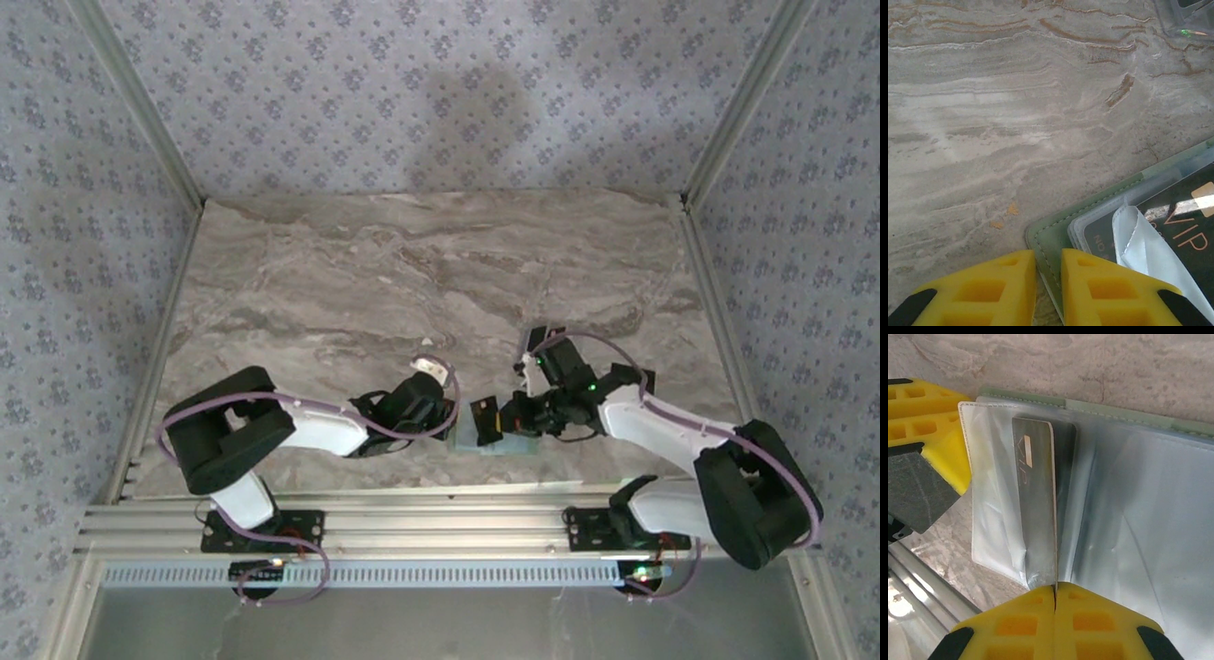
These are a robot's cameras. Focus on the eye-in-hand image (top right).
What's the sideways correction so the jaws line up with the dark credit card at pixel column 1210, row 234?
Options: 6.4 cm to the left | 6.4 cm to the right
6.4 cm to the right
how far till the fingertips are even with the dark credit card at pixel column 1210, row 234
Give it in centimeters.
1.3 cm
